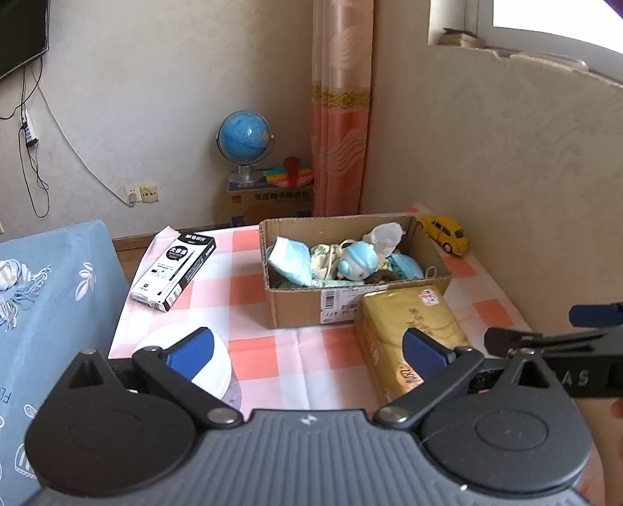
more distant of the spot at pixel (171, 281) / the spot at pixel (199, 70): The spot at pixel (199, 70).
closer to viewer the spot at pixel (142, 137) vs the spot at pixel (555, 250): The spot at pixel (555, 250).
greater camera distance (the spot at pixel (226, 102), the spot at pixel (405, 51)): The spot at pixel (226, 102).
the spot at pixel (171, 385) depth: 7.0 centimetres.
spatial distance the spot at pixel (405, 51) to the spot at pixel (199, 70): 81.7 centimetres.
